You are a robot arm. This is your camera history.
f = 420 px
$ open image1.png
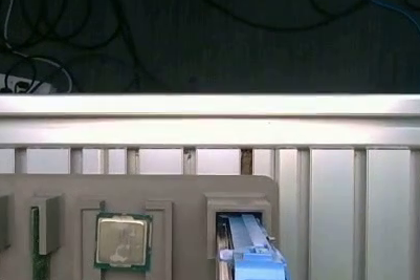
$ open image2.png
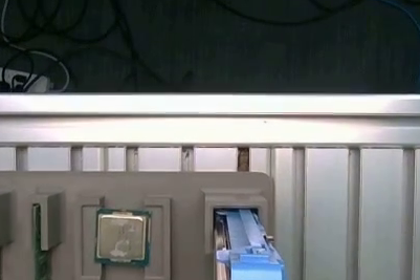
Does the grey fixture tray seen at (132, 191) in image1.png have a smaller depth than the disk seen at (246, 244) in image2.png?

No

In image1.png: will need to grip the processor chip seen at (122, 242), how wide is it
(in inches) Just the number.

1.4

